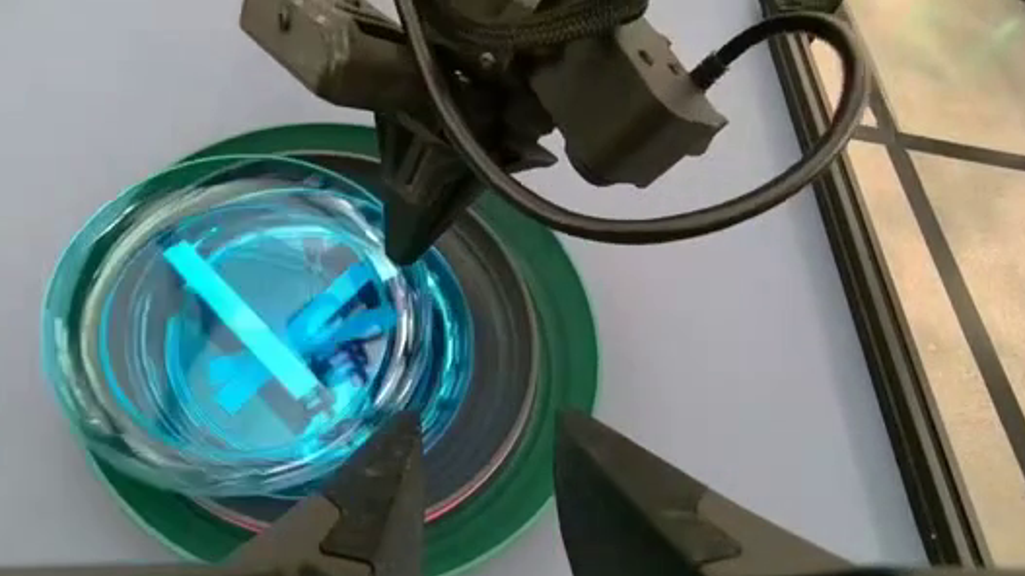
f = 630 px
<question>Please work out how wide the translucent cyan plate is. I need it in m.</question>
<answer>roughly 0.199 m</answer>
